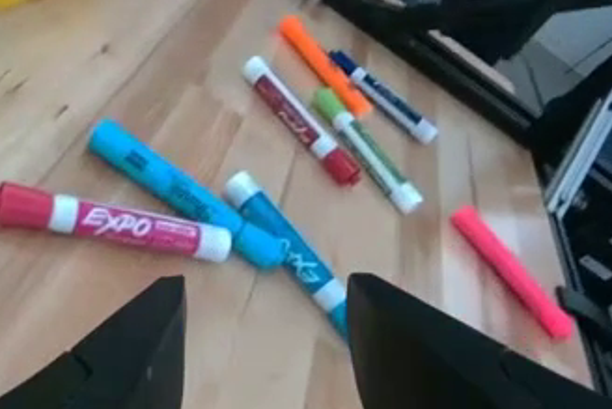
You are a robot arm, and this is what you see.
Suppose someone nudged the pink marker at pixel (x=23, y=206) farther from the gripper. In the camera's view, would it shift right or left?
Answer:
Left
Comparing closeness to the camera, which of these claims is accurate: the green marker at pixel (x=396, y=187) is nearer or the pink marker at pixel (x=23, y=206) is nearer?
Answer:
The pink marker is nearer
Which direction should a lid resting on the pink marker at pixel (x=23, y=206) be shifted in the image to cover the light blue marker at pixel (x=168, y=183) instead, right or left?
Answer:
Right
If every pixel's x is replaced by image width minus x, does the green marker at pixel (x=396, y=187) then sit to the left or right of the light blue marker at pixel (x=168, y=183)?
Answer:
Left
